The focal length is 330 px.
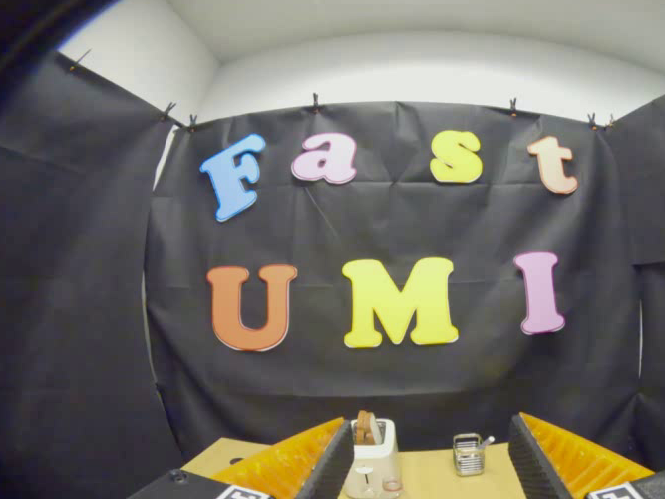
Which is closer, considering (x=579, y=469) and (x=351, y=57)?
(x=579, y=469)

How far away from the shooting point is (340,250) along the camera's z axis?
1.030 m

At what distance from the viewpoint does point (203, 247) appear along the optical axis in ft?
3.690

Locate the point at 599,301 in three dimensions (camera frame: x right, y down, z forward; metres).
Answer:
(0.877, 0.176, 0.809)

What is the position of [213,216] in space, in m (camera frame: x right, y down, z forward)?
(-0.447, -0.151, 1.159)

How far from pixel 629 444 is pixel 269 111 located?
7.037 feet

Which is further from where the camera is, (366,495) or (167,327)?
(167,327)

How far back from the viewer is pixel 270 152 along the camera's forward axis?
1.209 m

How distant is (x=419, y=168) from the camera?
1079 millimetres

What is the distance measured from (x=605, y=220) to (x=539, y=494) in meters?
1.243

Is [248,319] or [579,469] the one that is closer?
[579,469]

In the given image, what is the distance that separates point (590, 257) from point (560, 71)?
1.232 meters

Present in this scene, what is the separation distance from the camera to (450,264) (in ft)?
3.117

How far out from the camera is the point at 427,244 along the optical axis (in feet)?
3.251

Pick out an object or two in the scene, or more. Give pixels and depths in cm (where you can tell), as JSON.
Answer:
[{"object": "cream toaster", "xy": [373, 468], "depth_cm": 50.5}, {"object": "small wire basket", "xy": [469, 455]}]

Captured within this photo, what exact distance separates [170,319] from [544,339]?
1259 millimetres

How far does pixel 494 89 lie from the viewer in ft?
3.907

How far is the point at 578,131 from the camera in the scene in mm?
1013
